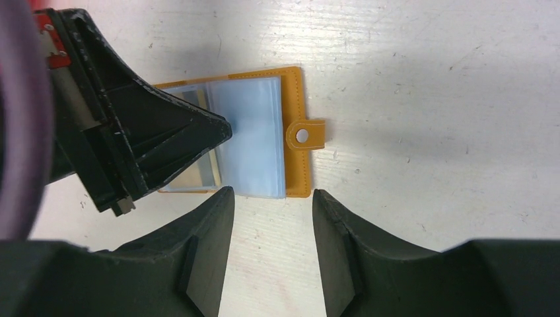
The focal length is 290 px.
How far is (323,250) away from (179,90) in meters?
0.187

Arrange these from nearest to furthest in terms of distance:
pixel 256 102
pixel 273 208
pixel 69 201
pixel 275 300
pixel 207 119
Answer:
pixel 207 119 → pixel 256 102 → pixel 273 208 → pixel 275 300 → pixel 69 201

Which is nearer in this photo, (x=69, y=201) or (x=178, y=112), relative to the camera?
(x=178, y=112)

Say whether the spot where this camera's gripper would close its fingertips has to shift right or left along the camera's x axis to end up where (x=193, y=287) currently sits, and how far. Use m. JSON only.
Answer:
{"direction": "left", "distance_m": 0.019}

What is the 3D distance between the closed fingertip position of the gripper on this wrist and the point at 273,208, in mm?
116

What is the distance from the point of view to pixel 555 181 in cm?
19.2

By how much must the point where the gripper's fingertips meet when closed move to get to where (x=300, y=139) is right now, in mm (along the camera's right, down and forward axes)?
(20, -32, 65)

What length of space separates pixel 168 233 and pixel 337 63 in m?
0.172

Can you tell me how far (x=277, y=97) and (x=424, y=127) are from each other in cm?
10.9

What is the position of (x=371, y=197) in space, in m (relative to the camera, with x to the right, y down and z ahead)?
(0.076, 0.032, 0.232)

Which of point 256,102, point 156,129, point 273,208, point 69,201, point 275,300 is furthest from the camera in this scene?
point 69,201

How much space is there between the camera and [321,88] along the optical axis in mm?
218

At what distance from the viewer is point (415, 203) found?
22.4 centimetres

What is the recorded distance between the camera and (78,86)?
12.6 cm

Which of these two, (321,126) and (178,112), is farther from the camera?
(321,126)

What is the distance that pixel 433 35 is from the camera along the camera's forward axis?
0.187 meters

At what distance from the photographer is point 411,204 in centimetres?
22.5

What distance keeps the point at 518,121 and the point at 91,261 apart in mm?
241

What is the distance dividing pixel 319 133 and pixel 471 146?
10.7 centimetres

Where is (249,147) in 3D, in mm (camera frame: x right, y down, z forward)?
(-23, -9, 235)

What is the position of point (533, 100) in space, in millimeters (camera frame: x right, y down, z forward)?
(164, -37, 182)

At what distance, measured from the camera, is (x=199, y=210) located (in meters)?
0.107

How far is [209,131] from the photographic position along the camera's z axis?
20.4 centimetres

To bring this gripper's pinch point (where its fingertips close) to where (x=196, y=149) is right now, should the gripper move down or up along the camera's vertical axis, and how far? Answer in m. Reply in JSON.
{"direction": "up", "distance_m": 0.024}

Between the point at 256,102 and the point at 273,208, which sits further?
the point at 273,208

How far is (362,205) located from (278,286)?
125 mm

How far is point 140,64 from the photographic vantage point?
0.255m
